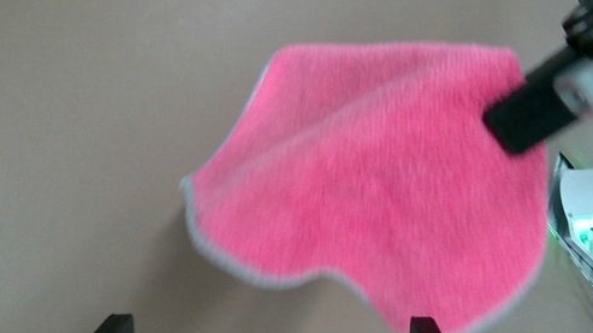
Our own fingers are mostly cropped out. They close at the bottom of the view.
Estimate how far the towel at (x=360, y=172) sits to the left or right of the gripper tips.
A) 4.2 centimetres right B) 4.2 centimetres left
A
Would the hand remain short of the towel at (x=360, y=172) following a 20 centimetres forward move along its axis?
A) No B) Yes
A
